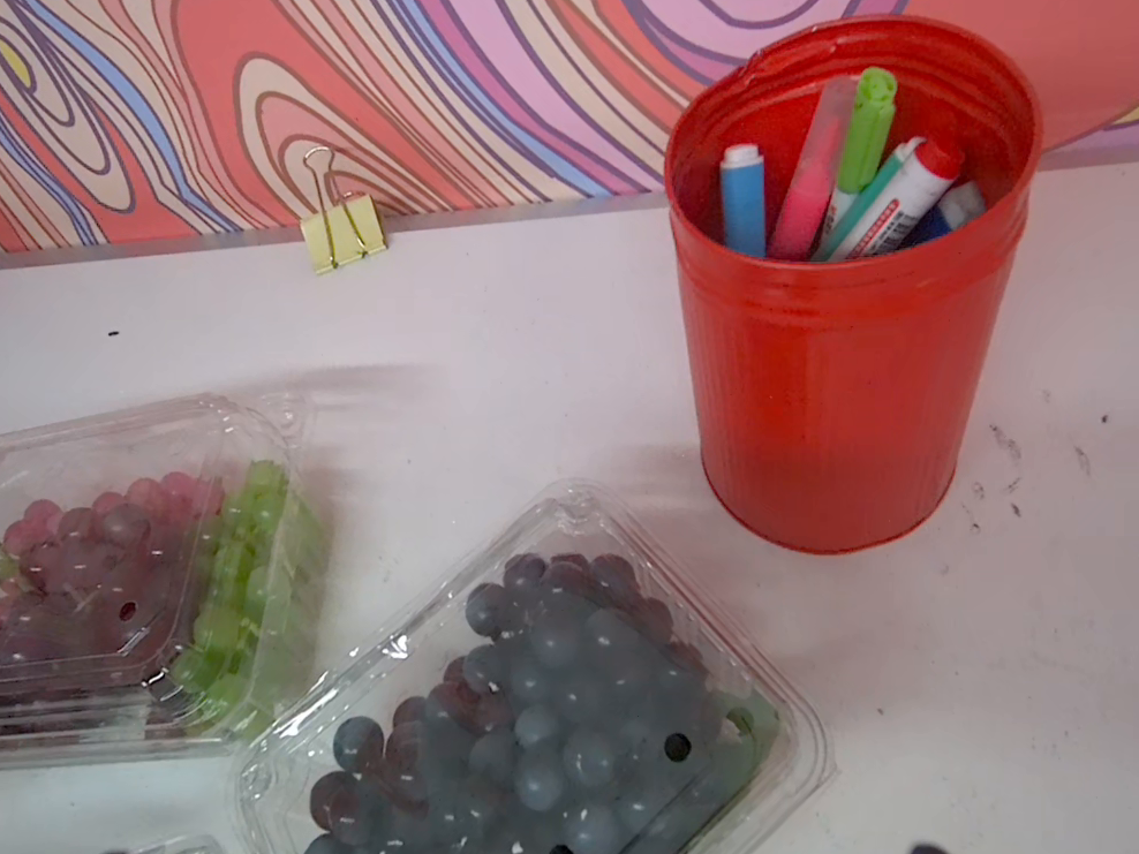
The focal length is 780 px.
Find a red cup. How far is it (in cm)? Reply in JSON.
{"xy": [834, 354], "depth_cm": 23.5}
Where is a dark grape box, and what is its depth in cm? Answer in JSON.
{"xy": [534, 766], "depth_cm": 24.7}
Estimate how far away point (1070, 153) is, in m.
0.418
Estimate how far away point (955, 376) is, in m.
0.257
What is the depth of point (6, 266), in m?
0.690
